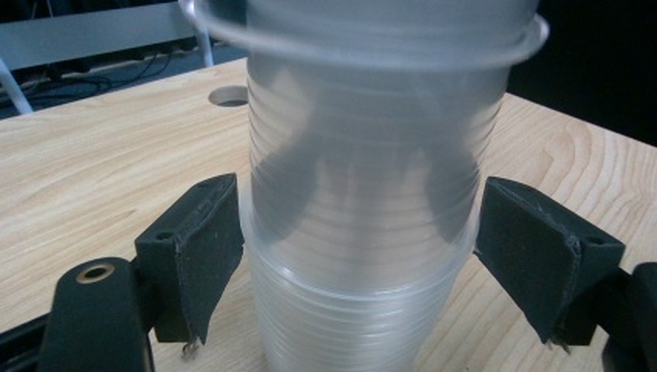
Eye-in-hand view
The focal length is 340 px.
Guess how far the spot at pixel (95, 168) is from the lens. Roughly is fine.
~0.25 metres
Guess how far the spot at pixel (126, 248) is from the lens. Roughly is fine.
~0.20 metres
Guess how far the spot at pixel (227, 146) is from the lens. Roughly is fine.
~0.28 metres
